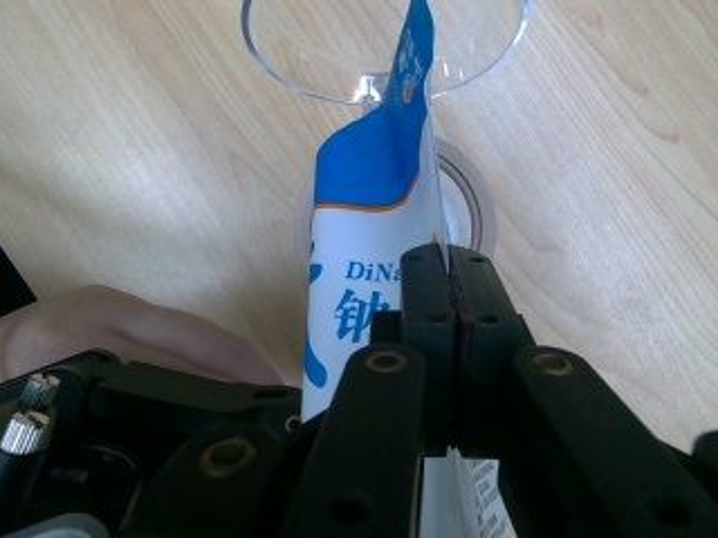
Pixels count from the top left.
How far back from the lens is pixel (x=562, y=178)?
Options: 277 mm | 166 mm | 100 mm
277 mm
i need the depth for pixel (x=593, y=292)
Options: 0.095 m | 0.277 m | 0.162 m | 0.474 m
0.277 m
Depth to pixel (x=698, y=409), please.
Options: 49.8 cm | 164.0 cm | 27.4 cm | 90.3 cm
27.4 cm
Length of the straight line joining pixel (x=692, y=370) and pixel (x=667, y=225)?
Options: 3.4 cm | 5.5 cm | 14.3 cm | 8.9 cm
8.9 cm
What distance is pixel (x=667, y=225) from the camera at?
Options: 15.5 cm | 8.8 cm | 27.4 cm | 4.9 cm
27.4 cm
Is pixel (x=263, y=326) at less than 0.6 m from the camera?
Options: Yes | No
Yes
